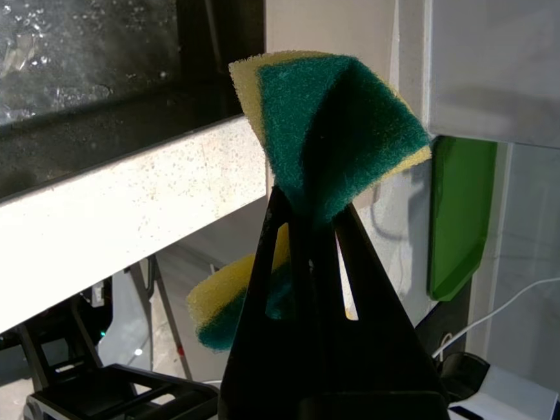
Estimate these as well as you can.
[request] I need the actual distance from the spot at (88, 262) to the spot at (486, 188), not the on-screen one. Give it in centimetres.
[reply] About 91.7 cm.
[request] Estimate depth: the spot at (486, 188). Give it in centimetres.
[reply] About 99.8 cm.
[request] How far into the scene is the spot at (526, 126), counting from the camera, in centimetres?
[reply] About 56.9 cm.
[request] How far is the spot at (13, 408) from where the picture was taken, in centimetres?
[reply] About 95.1 cm.
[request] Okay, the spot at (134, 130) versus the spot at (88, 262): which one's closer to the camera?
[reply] The spot at (88, 262).
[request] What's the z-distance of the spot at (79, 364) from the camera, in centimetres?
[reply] About 87.6 cm.
